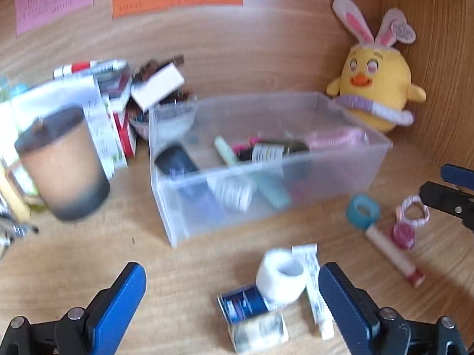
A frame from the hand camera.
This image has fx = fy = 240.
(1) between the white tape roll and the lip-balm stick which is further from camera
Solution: the lip-balm stick
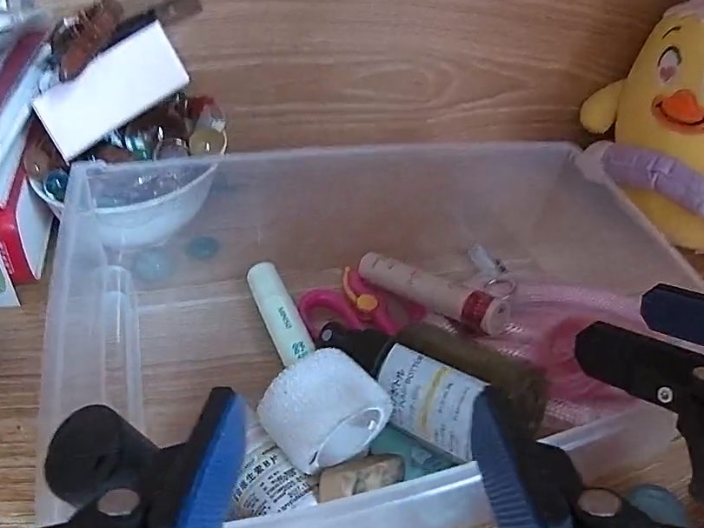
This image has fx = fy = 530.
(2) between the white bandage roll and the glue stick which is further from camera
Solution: the glue stick
